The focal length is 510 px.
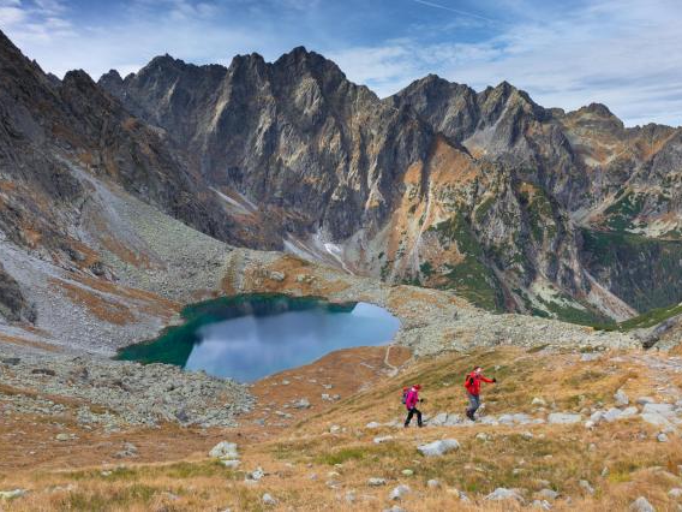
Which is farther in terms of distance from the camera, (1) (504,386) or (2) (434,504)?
(1) (504,386)

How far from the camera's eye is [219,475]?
68.9ft

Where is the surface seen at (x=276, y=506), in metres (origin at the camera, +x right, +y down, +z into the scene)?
(-1.98, 7.71, 15.70)

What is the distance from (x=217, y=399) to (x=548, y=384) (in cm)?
4491

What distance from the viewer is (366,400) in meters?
51.5

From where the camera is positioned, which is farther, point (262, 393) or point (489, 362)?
point (262, 393)

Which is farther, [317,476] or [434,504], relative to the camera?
[317,476]

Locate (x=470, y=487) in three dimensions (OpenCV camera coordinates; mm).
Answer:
(4419, 7917, 17466)

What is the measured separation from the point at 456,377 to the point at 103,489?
36524 mm

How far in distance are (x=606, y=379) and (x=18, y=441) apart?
37975 millimetres

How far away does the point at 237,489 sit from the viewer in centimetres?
1764

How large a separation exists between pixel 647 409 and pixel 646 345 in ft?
115

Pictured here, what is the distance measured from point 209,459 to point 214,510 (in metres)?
11.3

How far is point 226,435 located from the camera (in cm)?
4790

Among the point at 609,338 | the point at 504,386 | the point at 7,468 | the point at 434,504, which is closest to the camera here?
the point at 434,504

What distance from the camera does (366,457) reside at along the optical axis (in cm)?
2248

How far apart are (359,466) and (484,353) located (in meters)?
36.0

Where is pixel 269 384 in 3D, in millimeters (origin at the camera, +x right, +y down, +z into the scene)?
(-10829, 19410, 77370)

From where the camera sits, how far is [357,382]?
79.1 metres

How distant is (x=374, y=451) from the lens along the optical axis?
23.4 m

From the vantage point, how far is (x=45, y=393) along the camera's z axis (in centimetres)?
4706

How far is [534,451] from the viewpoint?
69.9ft

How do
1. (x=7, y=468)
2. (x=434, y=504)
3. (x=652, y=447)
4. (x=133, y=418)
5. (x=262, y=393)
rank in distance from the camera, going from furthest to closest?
(x=262, y=393), (x=133, y=418), (x=7, y=468), (x=652, y=447), (x=434, y=504)
